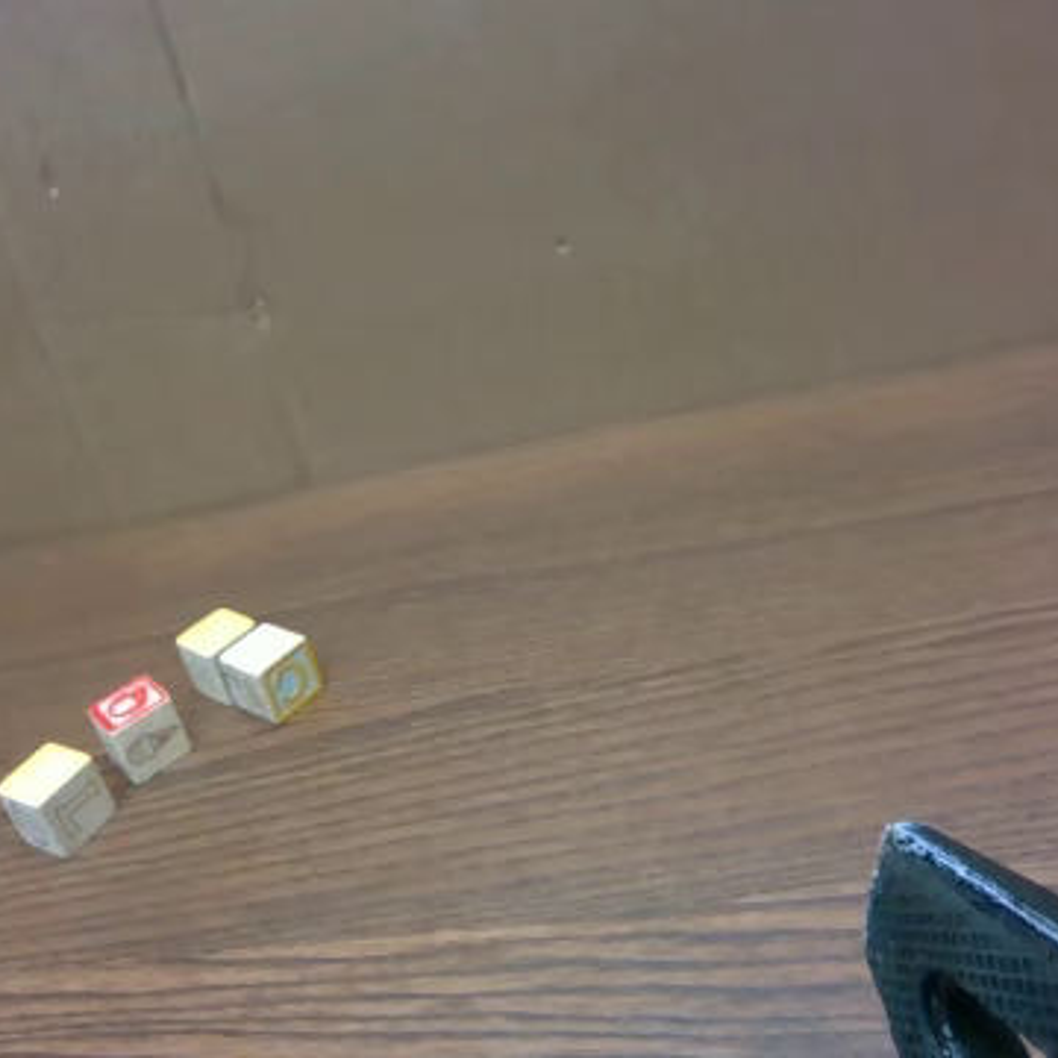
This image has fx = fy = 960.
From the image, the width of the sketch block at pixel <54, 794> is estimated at four centimetres.
